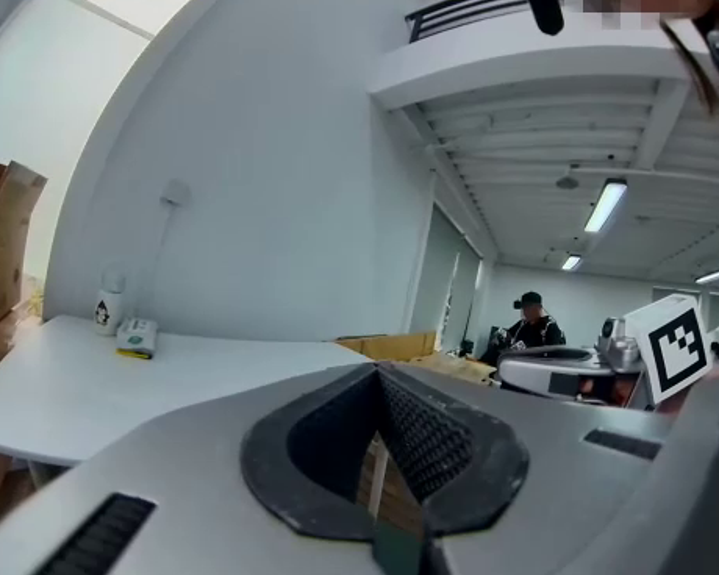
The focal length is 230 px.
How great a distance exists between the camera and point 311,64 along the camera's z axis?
3.042 feet

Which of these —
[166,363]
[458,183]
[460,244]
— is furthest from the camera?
[460,244]

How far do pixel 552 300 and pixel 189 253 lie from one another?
18.988ft

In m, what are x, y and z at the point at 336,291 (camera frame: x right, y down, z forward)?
(-0.139, 0.025, 1.452)

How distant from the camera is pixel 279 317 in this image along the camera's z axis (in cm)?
116.3

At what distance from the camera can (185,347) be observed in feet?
2.216

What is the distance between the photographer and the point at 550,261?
13.307 feet

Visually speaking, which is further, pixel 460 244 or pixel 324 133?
pixel 460 244

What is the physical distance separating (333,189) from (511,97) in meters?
1.531

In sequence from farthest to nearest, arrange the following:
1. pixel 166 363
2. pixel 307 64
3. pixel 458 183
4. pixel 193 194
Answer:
pixel 458 183 > pixel 307 64 > pixel 193 194 > pixel 166 363

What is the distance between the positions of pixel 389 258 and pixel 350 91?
124.0cm

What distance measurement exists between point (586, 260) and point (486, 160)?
350.9 cm

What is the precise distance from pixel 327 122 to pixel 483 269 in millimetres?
4784

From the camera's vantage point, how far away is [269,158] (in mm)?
943

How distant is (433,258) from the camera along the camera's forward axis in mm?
2959

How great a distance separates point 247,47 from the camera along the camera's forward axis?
677 mm

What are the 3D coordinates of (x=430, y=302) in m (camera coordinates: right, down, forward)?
(0.953, 0.212, 3.113)

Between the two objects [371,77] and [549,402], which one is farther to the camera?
[371,77]

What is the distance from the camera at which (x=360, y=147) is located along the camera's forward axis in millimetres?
1348

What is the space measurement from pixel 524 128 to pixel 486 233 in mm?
2732

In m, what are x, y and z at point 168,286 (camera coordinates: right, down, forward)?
(-0.724, 0.018, 0.764)

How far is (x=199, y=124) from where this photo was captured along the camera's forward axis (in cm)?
68.2

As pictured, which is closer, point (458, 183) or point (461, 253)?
point (458, 183)
